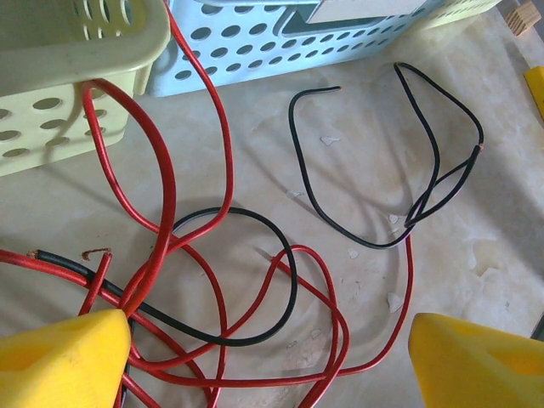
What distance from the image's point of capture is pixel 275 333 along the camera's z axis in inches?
6.51

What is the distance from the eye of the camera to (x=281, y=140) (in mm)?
212

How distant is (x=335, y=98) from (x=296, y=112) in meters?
0.040

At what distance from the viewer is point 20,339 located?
0.238ft

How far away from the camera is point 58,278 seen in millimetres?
141

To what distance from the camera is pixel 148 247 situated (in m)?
0.160

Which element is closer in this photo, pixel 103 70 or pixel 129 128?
pixel 103 70

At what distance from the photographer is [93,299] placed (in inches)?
5.13

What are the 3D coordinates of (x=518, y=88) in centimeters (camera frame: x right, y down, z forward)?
(28.8, -13.5, 37.8)

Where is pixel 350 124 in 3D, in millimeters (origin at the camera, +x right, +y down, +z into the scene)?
(61, -60, 243)

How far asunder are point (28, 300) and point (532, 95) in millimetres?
510

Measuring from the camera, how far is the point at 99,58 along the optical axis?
8.6cm

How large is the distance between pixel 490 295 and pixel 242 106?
23.6 cm

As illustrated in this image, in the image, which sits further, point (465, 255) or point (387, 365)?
point (465, 255)

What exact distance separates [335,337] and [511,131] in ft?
1.008

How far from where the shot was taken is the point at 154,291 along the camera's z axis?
15.6 centimetres
